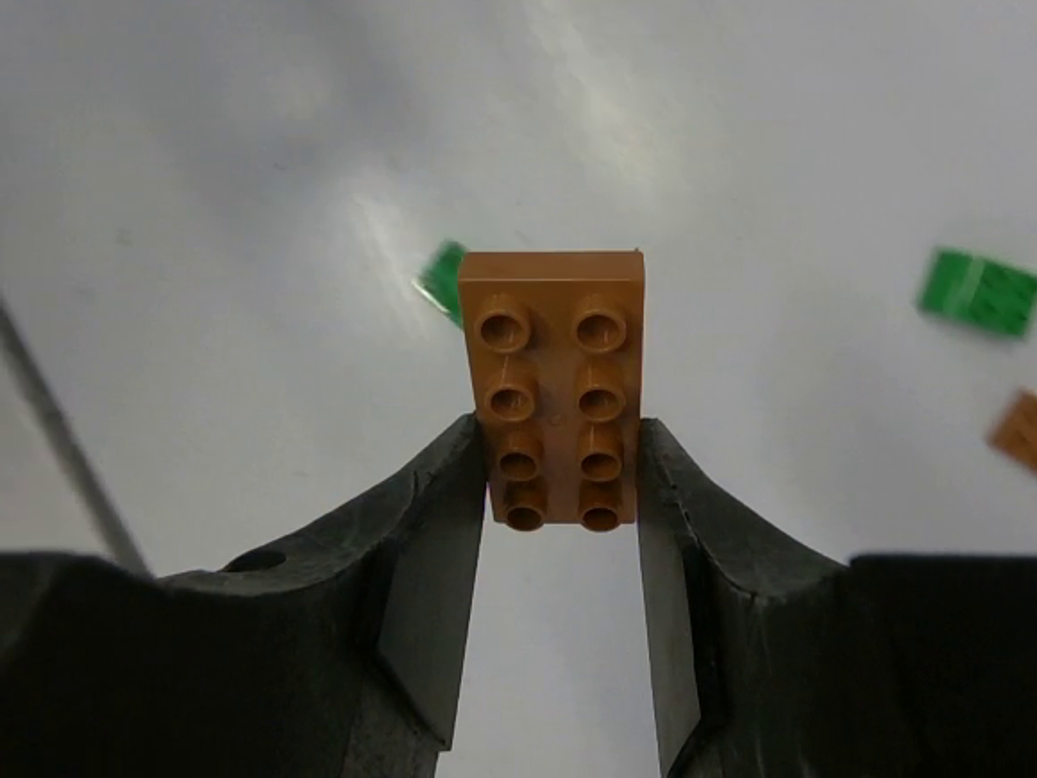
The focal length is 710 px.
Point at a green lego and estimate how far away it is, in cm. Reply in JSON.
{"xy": [984, 294], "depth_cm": 33.8}
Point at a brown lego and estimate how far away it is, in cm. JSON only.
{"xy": [555, 321], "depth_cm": 12.1}
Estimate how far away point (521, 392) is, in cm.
12.9
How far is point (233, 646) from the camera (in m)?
0.050
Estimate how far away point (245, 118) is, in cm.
38.1
